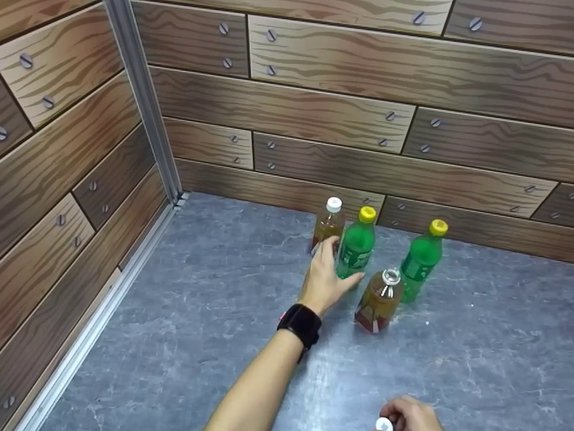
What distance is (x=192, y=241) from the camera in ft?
2.78

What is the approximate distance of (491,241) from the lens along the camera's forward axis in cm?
85.1

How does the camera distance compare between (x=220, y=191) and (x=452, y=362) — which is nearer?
(x=452, y=362)

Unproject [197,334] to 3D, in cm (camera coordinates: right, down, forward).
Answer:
(-18.4, 24.5, 68.7)

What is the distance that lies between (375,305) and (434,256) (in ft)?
0.50

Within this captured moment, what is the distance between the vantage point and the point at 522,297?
0.76 meters

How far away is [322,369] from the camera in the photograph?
644 millimetres

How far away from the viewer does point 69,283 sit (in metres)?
0.68

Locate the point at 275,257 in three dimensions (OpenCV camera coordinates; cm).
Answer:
(-2.8, 10.5, 81.8)

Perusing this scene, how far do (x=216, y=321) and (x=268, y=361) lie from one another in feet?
0.78

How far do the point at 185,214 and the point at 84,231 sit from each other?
0.27 meters

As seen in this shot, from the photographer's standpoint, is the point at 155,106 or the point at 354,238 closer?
the point at 354,238

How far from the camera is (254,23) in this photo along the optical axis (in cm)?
60.5

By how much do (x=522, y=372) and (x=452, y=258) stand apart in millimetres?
282

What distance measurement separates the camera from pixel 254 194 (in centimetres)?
92.1

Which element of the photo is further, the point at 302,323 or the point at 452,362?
the point at 452,362

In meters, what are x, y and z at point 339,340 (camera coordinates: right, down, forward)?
(0.111, 0.263, 0.685)

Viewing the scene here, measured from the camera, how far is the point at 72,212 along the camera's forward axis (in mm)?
646

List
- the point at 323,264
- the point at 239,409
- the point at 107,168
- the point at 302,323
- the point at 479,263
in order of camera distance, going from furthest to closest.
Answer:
the point at 479,263, the point at 107,168, the point at 323,264, the point at 302,323, the point at 239,409

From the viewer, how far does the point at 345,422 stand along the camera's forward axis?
0.58m

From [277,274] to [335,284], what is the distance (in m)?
0.21

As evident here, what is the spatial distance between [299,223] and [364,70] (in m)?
0.42

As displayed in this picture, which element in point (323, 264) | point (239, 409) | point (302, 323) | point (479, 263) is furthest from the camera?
point (479, 263)
